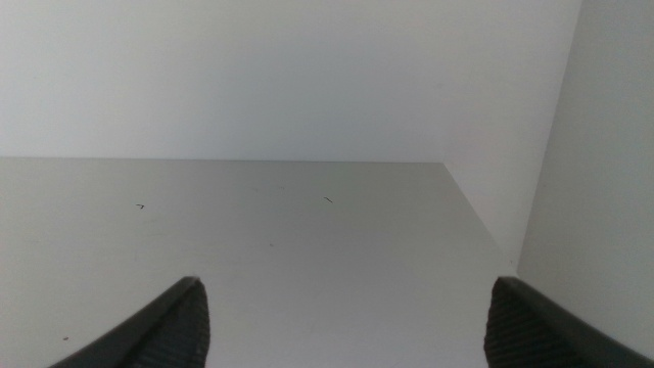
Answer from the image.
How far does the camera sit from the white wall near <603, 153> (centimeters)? The camera is 54.7 cm from the white wall near <603, 153>.
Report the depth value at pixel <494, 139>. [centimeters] 66.0 cm or so.
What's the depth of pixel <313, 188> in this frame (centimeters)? It's roughly 58.6 cm from the lens.
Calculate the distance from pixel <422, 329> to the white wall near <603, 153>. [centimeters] I get 34.2 cm.
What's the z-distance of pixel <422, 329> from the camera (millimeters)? Estimated at 368 mm.
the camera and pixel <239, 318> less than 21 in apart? yes
